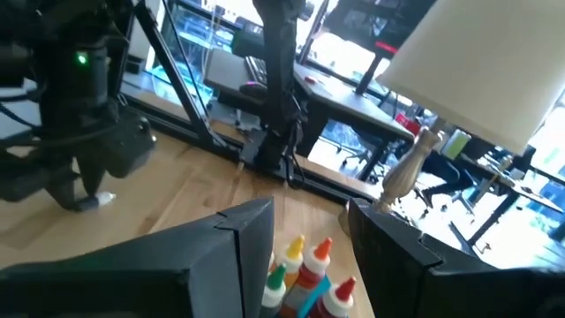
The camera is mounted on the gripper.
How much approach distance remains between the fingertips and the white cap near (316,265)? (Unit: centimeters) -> approx. 15.7 cm
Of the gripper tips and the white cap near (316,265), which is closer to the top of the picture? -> the gripper tips
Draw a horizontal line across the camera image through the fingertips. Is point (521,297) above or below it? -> below
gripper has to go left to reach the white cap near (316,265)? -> no
